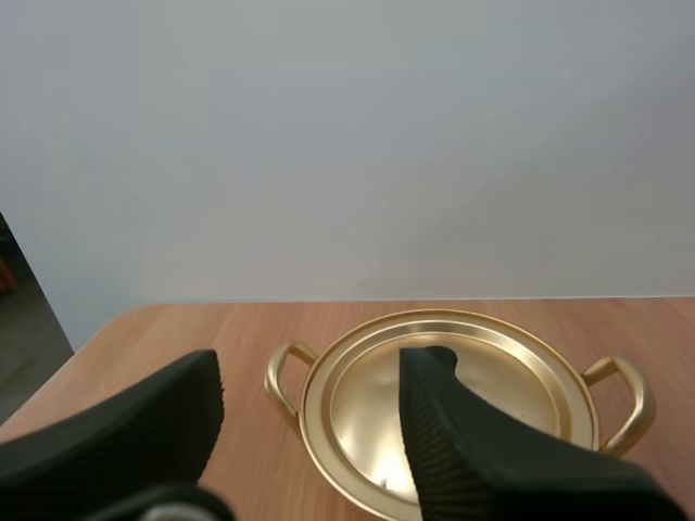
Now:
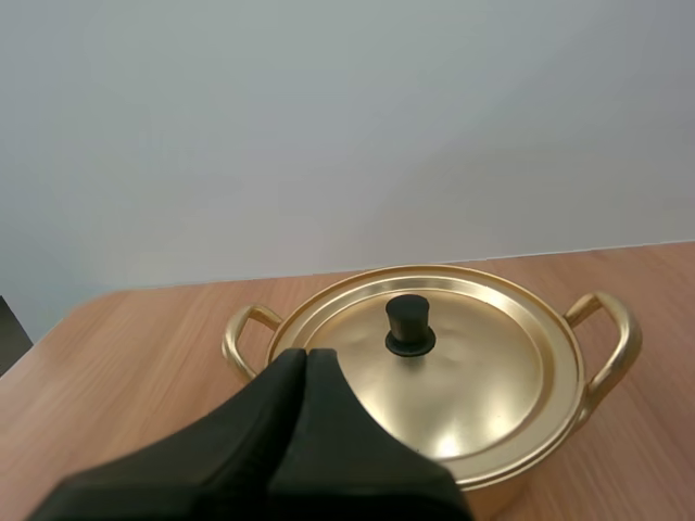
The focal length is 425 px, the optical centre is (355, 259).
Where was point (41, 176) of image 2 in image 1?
[95, 194]
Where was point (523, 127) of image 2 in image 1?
[552, 179]
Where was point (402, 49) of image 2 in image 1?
[441, 101]
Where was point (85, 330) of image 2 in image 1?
[123, 340]
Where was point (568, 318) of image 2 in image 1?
[586, 377]
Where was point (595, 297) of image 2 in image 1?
[613, 362]
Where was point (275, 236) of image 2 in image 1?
[306, 263]
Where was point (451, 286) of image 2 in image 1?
[476, 333]
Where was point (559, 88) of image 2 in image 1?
[589, 145]
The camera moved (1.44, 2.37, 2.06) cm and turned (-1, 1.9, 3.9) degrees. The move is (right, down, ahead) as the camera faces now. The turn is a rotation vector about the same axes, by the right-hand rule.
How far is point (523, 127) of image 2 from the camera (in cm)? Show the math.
Same point in image 1: (552, 179)
Lens distortion: small
With the camera's turn undone = (552, 179) rotated by (1, -1.9, -3.9) degrees = (530, 160)
Shift in y = 160 − 127 = 33 px
Pixels from centre = 160 − 259 = -99 px
Depth = (focal length × move down − pixels from centre × move ahead) ÷ shift = (425 × 2.37 − (-99) × 2.06) ÷ 33 = (1007.25 − (-203.94)) ÷ 33 = 1211.19 ÷ 33 = 36.7 cm
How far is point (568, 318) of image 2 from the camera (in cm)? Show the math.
Same point in image 1: (586, 377)
Lens distortion: small
With the camera's turn undone = (586, 377) rotated by (1, -1.9, -3.9) degrees = (574, 352)
Shift in y = 352 − 318 = 34 px
Pixels from centre = 352 − 259 = 93 px
Depth = (focal length × move down − pixels from centre × move ahead) ÷ shift = (425 × 2.37 − 93 × 2.06) ÷ 34 = (1007.25 − 191.58) ÷ 34 = 815.67 ÷ 34 = 24.0 cm
